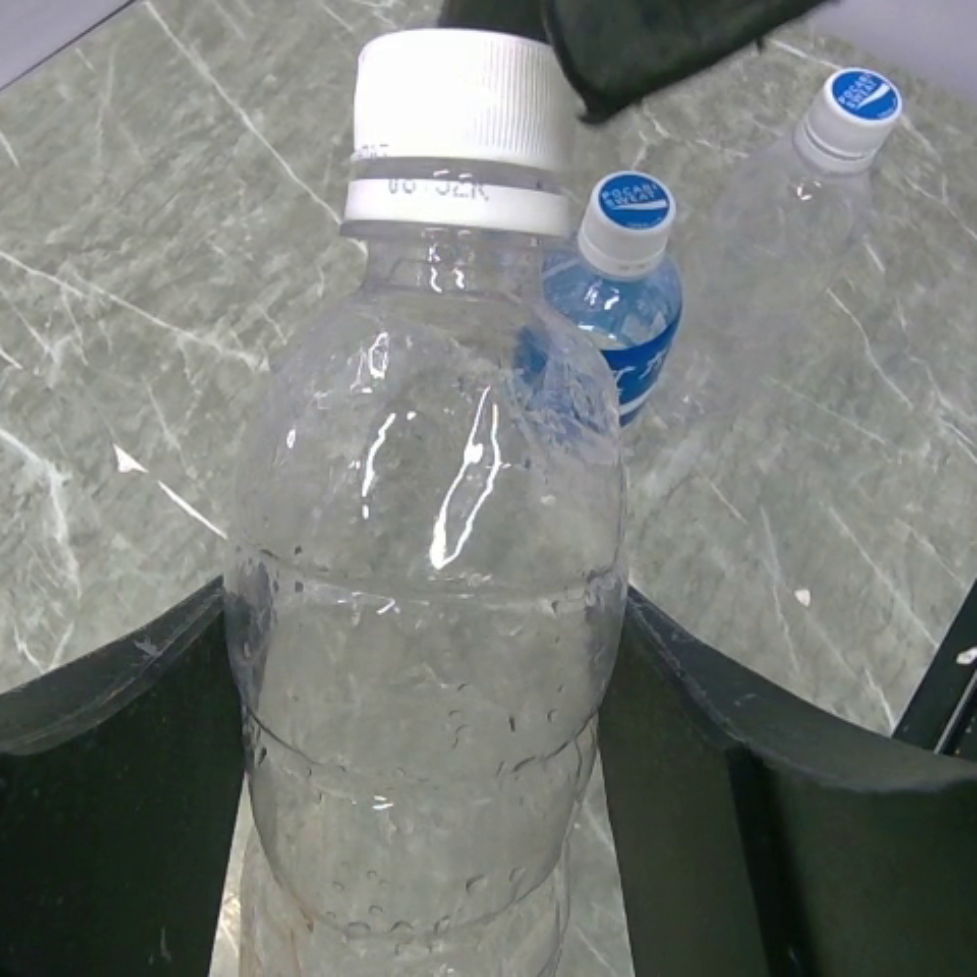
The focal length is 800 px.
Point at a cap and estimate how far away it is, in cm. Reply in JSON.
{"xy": [631, 212], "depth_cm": 27.1}
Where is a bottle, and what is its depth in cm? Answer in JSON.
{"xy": [613, 279], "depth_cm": 28.8}
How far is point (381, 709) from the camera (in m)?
0.098
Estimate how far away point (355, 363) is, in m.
0.096
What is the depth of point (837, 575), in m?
0.441
